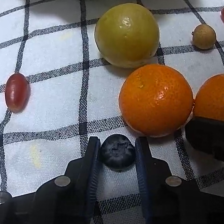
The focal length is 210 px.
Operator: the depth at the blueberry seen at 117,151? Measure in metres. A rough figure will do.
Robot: 0.12 metres
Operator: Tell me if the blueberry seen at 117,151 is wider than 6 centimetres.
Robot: no
